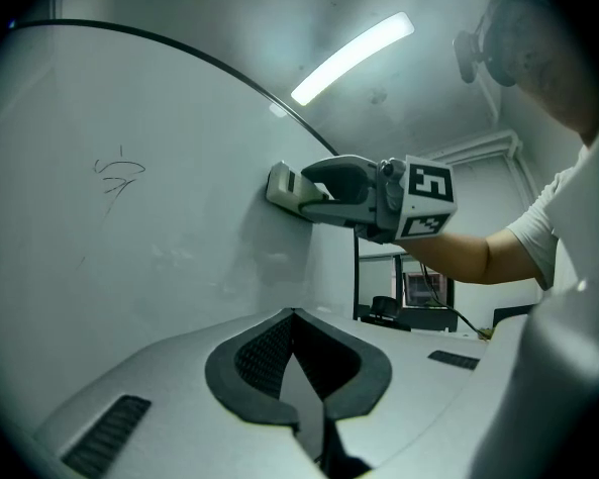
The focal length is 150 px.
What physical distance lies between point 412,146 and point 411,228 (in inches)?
108.51

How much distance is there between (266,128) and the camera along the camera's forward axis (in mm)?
216

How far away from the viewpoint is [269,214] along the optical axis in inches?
8.05

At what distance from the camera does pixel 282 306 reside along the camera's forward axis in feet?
0.664

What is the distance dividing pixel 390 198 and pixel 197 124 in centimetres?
25.6

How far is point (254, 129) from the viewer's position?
0.198m

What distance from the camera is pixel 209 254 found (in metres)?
0.142

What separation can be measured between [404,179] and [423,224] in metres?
0.060

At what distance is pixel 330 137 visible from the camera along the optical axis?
2.051m

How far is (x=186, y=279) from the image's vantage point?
0.123 metres

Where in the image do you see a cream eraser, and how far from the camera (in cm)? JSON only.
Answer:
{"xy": [283, 186], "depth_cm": 17.4}

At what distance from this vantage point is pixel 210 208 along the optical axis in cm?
14.7

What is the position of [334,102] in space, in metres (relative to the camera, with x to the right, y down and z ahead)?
(0.486, -1.773, 1.546)

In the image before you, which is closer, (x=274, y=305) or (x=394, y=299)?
(x=274, y=305)

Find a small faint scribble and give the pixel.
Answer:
[119,173]

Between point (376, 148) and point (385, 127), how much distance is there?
363mm

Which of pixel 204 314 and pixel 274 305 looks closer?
pixel 204 314

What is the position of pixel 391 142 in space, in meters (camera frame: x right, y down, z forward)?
(1.426, -1.454, 1.901)

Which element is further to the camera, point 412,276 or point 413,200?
point 412,276
